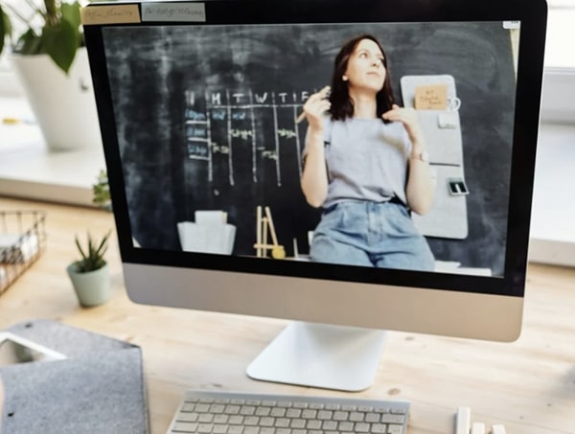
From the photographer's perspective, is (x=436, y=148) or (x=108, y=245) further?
(x=108, y=245)

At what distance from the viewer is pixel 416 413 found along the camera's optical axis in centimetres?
93

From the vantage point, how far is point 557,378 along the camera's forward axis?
3.25 feet

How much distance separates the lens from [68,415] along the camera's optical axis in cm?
95

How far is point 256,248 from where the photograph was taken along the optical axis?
997 millimetres

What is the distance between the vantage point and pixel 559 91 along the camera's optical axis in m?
1.39

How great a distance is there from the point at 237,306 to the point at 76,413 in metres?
0.24

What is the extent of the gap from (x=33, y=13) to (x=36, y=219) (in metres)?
0.49

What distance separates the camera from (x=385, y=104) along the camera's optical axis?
2.90ft

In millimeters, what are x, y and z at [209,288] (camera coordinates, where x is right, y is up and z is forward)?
(-102, -94, 1044)

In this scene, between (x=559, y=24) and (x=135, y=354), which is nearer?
(x=135, y=354)

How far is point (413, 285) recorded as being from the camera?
939mm

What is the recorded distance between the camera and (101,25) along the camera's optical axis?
3.15ft

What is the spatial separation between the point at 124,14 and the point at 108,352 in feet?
1.47

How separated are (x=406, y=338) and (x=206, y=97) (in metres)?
0.43

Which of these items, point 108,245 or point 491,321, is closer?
point 491,321

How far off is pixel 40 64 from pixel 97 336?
73cm

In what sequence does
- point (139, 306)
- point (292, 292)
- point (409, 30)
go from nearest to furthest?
point (409, 30), point (292, 292), point (139, 306)

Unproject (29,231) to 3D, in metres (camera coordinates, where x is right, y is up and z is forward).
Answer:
(-0.46, -0.03, 1.43)

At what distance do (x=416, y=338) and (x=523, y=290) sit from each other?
0.24 m

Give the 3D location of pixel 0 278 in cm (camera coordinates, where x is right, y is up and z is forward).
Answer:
(-48, -10, 132)

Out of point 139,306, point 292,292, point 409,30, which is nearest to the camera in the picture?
point 409,30

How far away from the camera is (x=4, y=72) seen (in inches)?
83.4
